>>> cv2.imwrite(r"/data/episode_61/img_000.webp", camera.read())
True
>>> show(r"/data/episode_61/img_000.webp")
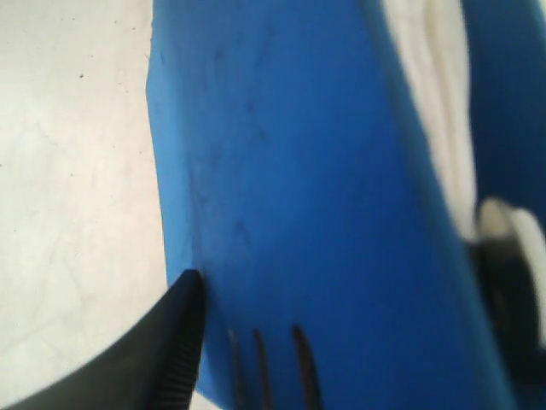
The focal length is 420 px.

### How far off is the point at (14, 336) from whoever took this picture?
about 251 mm

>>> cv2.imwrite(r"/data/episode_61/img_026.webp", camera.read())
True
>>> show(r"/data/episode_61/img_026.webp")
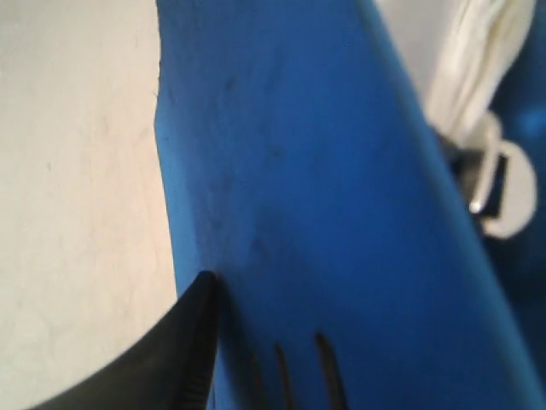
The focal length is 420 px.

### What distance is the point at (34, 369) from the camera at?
about 299 mm

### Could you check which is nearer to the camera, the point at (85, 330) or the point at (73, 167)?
the point at (85, 330)

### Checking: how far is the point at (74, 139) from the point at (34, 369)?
about 206 mm

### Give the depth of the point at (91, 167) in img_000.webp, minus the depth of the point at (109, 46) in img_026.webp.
-201 mm

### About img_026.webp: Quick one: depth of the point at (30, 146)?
about 407 mm

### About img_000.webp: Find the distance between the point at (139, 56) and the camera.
about 281 mm

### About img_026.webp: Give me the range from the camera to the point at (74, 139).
about 407 mm

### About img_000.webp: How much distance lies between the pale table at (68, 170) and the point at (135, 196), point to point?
about 60 mm

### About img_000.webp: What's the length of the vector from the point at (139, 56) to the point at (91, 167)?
about 80 mm

